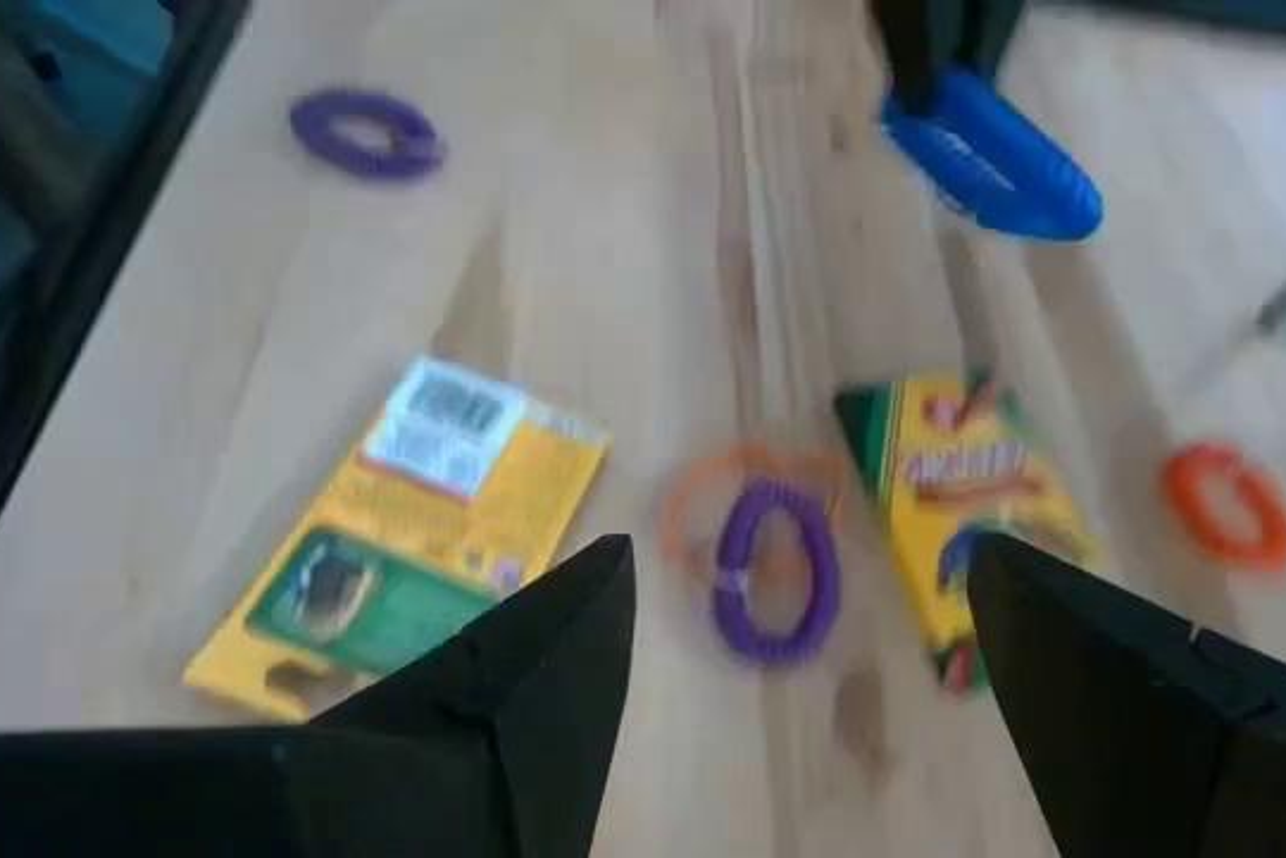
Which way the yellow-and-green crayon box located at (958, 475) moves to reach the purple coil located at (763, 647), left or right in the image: left.
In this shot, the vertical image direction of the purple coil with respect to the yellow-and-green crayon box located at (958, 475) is down.
